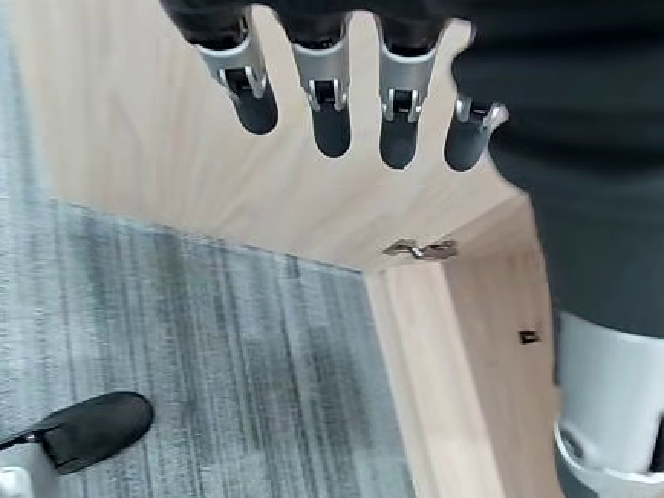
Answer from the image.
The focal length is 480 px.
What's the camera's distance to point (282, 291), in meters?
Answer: 0.683 meters
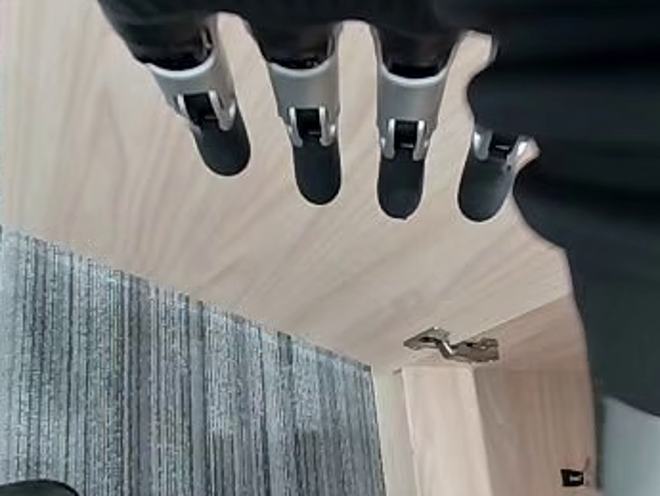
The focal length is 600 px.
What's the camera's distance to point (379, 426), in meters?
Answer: 0.677 meters
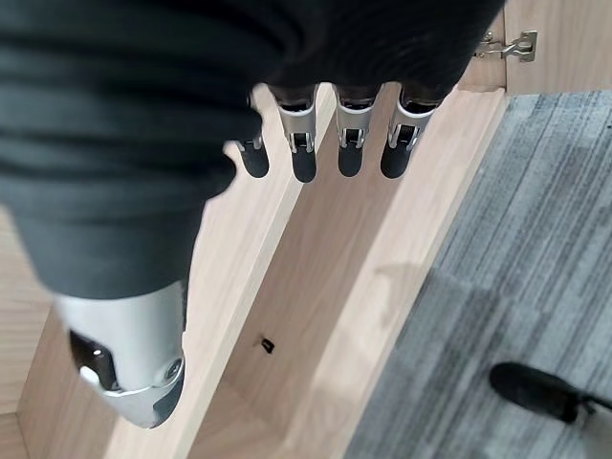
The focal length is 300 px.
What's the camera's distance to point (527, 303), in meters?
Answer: 0.503 meters
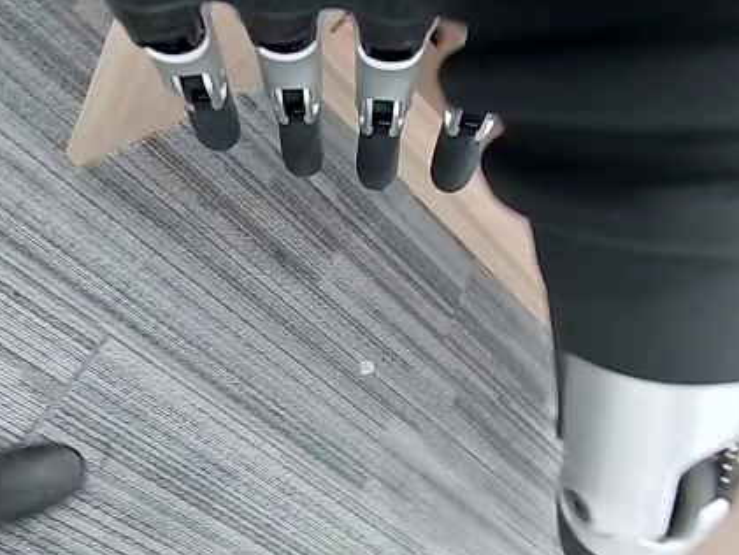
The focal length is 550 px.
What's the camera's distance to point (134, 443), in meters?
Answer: 0.590 meters
